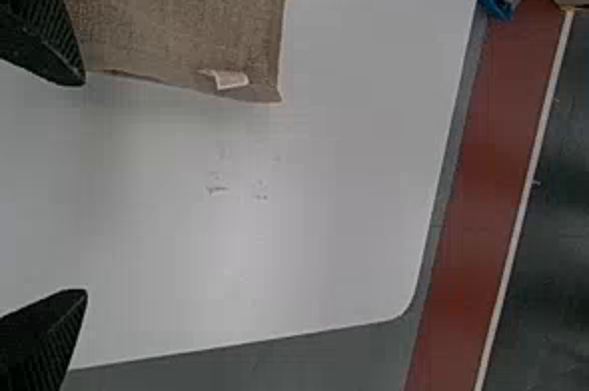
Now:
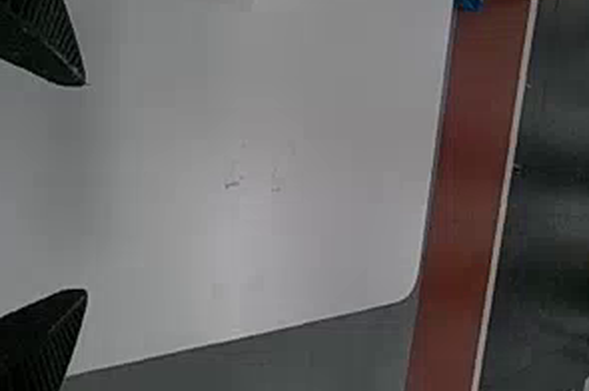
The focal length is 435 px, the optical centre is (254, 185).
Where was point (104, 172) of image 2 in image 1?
[74, 170]
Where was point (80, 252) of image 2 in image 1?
[43, 253]
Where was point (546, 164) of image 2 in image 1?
[567, 182]
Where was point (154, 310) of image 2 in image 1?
[122, 318]
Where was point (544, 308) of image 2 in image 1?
[553, 329]
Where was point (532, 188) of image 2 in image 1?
[550, 206]
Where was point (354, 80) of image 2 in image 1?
[359, 87]
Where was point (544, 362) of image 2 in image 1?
[548, 384]
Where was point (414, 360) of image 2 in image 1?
[413, 371]
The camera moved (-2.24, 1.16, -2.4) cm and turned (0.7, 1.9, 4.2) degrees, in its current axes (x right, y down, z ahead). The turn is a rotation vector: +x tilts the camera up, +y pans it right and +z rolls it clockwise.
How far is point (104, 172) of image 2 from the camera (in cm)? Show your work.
In image 1: (74, 170)
Lens distortion: small
Without the rotation = (74, 170) rotated by (-0.7, -1.9, -4.2) degrees = (56, 189)
Parallax in x = 56 − 104 = -48 px
Pixels from centre = 56 − 254 = -198 px
Depth = (focal length × move right − pixels from centre × move ahead) ÷ parallax = (435 × (-2.24) − (-198) × (-2.4)) ÷ (-48) = (-974.4 − 475.2) ÷ (-48) = -1449.6 ÷ (-48) = 30.2 cm
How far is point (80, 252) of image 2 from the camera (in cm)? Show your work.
In image 1: (43, 253)
Lens distortion: small
Without the rotation = (43, 253) rotated by (-0.7, -1.9, -4.2) degrees = (30, 276)
Parallax in x = 30 − 80 = -50 px
Pixels from centre = 30 − 254 = -224 px
Depth = (focal length × move right − pixels from centre × move ahead) ÷ parallax = (435 × (-2.24) − (-224) × (-2.4)) ÷ (-50) = (-974.4 − 537.6) ÷ (-50) = -1512 ÷ (-50) = 30.2 cm
